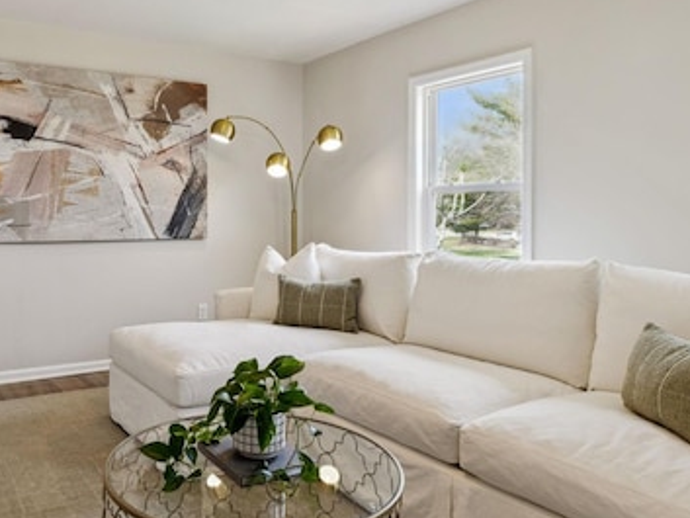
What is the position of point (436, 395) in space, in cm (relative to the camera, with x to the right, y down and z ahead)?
(30, 46, 228)

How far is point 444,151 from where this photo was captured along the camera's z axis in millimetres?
4148

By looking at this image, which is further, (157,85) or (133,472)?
(157,85)

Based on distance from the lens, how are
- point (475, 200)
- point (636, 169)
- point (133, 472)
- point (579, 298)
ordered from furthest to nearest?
point (475, 200) → point (636, 169) → point (579, 298) → point (133, 472)

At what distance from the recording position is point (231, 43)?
4.47m

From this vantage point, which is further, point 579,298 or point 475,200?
point 475,200

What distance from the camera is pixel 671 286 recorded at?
246 centimetres

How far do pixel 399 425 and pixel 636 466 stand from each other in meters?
0.74

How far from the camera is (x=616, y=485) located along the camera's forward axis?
1.76m

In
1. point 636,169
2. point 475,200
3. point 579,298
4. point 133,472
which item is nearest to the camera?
point 133,472

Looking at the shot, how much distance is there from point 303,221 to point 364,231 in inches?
30.0

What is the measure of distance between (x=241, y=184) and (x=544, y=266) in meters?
2.68

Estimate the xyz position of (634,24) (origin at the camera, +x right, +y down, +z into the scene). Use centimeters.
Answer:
(132, -110, 313)

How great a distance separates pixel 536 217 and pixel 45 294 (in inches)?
120

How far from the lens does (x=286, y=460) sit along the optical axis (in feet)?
5.91

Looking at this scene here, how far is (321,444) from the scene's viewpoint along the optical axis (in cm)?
201

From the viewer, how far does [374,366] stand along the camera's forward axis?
2581 millimetres

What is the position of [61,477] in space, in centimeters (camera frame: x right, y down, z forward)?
(-119, 92, 253)

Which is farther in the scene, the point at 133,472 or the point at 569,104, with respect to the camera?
the point at 569,104

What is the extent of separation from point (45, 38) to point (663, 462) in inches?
156

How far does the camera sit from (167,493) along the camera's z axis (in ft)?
5.24

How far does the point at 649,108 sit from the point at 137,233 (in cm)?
311

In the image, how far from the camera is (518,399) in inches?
94.4
